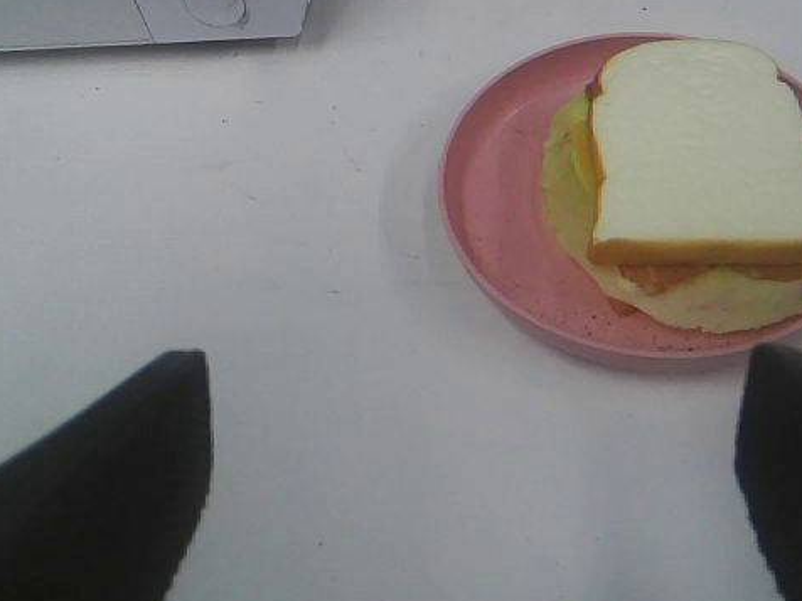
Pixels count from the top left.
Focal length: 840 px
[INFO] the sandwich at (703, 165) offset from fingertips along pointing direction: 263 mm
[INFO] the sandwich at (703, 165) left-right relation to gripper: right
